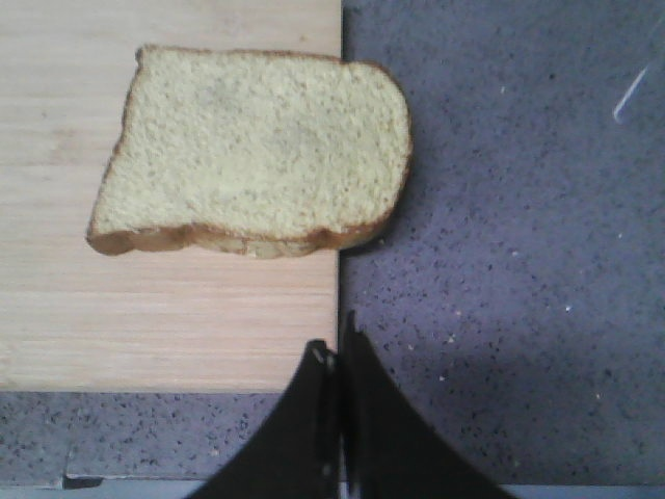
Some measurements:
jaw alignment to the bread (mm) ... 35 left; 23 up
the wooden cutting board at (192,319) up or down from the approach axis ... down
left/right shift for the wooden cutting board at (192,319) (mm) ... 64 left
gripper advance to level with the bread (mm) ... 141
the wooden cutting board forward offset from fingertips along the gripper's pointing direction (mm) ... 100
